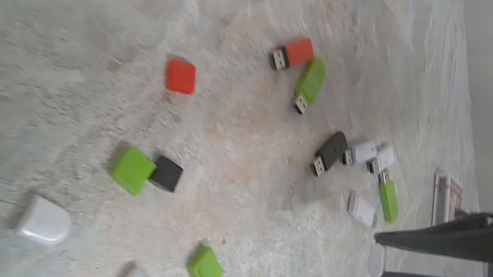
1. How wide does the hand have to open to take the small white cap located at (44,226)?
Something like 0.8 in.
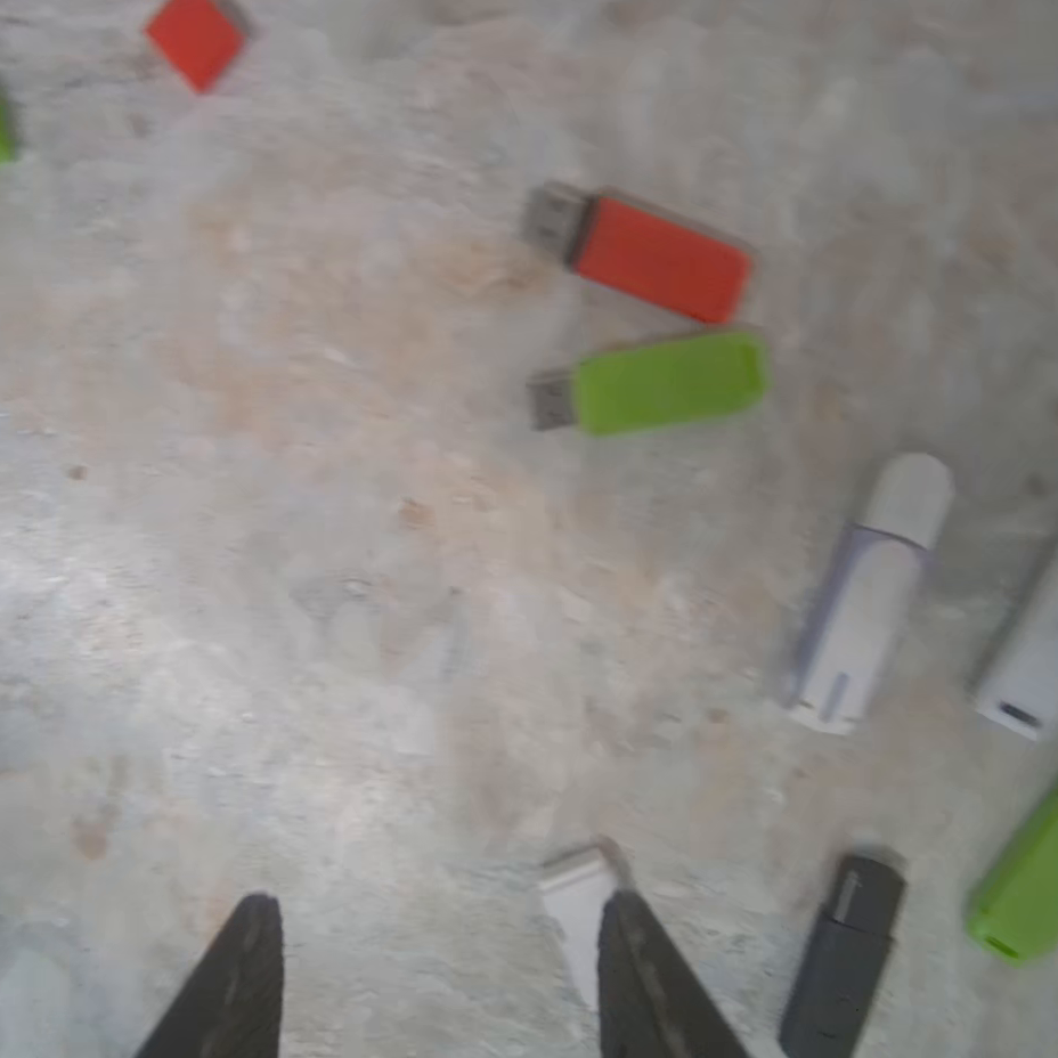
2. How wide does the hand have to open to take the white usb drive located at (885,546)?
Something like 0.8 in.
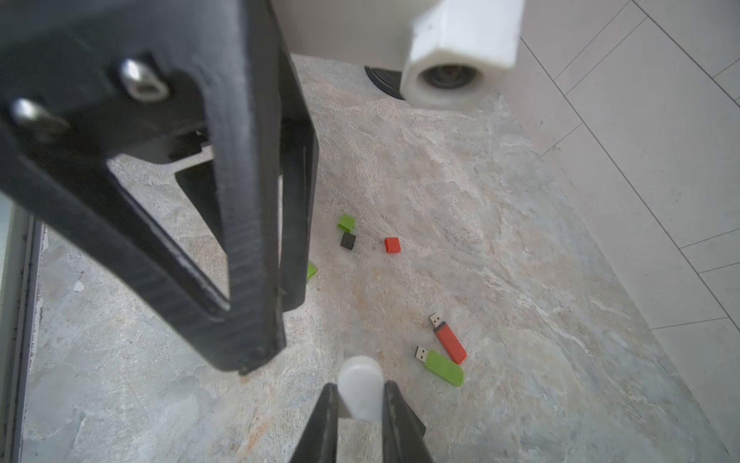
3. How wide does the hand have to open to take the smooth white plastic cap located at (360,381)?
Something like 0.6 in.
